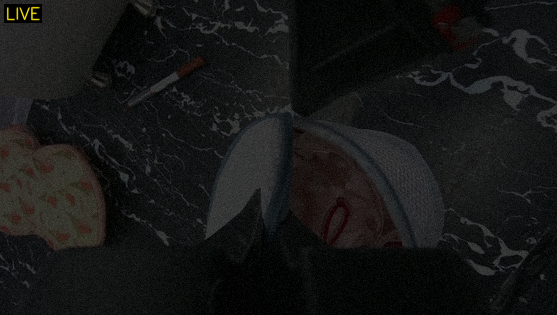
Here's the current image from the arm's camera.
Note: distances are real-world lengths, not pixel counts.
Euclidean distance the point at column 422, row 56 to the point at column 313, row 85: 5.1 cm
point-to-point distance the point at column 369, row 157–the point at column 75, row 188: 40.8 cm
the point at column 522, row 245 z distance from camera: 24.9 cm
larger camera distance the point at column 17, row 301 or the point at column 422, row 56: the point at column 17, row 301
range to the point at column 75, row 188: 39.4 cm
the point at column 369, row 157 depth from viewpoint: 15.8 cm
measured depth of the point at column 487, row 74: 25.3 cm
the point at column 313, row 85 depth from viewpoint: 14.6 cm
